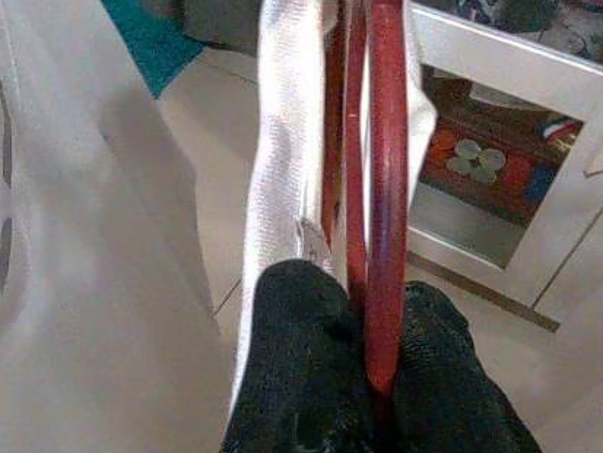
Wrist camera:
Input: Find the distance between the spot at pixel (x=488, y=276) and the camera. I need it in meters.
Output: 0.881 m
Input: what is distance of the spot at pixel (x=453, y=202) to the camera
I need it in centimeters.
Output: 94.2 cm
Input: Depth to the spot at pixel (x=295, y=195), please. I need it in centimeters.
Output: 13.0 cm
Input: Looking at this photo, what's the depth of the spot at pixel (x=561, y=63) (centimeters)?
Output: 56.2 cm
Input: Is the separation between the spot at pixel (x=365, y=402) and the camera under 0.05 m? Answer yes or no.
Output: no
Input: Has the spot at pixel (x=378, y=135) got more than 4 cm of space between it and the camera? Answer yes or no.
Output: yes
